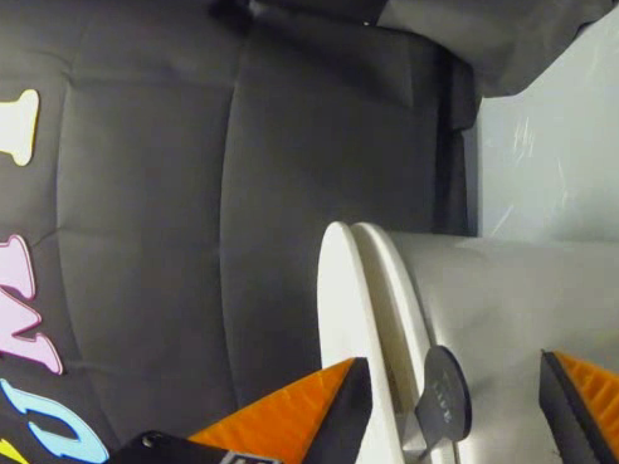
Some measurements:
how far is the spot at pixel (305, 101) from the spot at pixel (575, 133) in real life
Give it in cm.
Roughly 48.0 cm.
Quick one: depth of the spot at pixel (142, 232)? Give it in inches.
Roughly 28.8 in.
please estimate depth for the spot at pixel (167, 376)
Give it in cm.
Roughly 79.7 cm.
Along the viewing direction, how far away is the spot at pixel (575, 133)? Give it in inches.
Roughly 18.4 in.
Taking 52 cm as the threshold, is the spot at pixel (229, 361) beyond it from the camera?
Yes.
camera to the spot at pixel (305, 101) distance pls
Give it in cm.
Roughly 73.6 cm.
